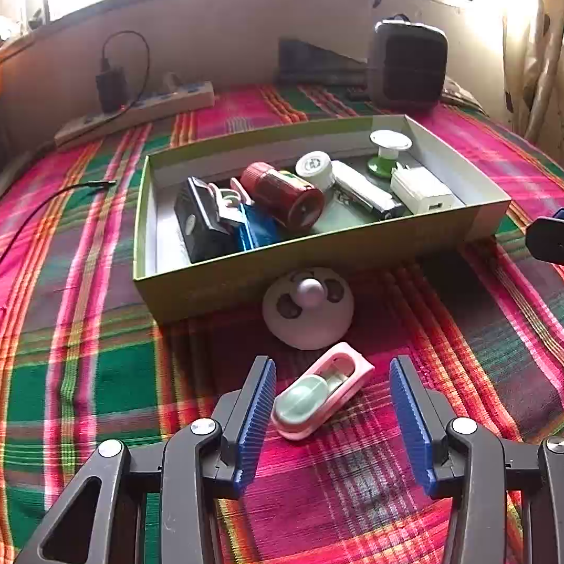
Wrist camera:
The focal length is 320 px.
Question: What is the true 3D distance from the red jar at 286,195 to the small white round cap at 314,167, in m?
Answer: about 0.052 meters

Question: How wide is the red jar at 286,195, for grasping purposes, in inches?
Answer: about 1.1 inches

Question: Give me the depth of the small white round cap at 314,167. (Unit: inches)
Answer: about 8.9 inches

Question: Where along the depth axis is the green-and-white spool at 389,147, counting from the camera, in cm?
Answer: about 23.9 centimeters

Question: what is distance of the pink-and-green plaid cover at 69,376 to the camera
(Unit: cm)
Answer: about 12.9 centimeters

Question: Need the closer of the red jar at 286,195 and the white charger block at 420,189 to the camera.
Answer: the red jar

